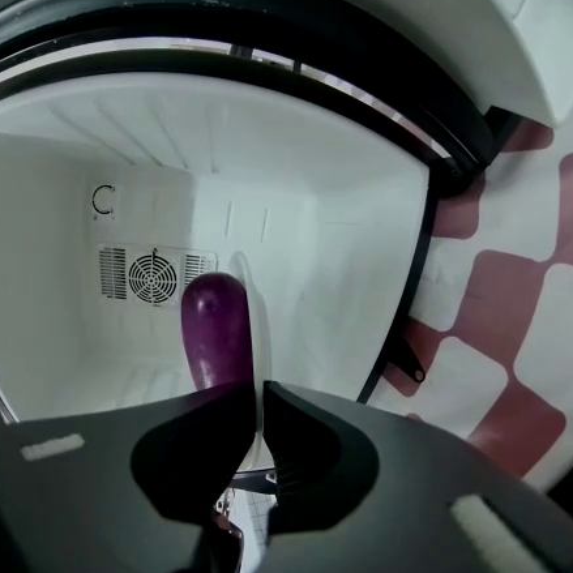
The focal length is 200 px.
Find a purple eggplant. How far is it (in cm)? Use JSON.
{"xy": [213, 328], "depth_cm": 11.3}
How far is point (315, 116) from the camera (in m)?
0.111
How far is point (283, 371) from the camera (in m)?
0.392
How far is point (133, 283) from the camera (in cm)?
30.2
